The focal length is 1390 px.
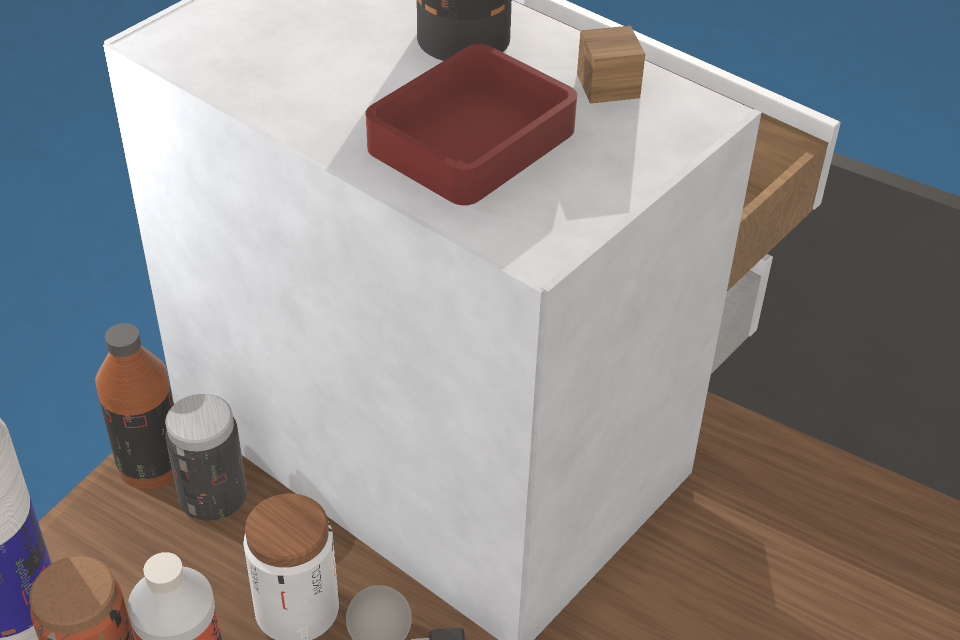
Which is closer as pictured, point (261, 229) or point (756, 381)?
point (261, 229)

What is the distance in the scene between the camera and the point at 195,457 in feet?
4.088

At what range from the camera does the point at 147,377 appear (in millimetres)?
1259

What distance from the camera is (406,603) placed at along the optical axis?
1.204 metres

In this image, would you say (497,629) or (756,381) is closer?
(497,629)

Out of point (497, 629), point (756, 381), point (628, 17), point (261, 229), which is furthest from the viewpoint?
point (628, 17)

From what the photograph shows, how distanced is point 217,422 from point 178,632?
0.212 metres

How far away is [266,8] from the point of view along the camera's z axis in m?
1.164

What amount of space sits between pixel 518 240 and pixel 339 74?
0.239 metres

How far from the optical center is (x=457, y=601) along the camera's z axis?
4.068 feet

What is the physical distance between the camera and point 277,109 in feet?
3.482

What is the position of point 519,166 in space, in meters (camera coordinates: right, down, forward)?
(0.029, -0.111, 1.007)

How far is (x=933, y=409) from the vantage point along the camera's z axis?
1.490 meters

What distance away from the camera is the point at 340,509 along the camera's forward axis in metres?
1.295

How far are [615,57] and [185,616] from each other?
1.809ft

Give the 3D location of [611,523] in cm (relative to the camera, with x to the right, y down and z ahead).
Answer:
(11.8, 18.2, 124.8)

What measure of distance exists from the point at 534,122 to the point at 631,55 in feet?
0.350
